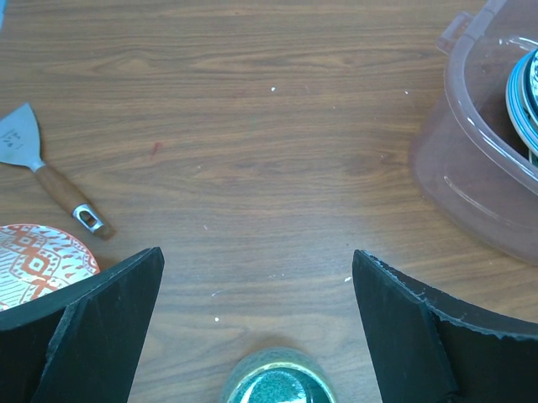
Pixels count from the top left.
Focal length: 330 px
Operator: Please find the distance between the red patterned bowl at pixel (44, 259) and the gripper's fingertips. Use mm. Leave out the unit.
Robot: 266
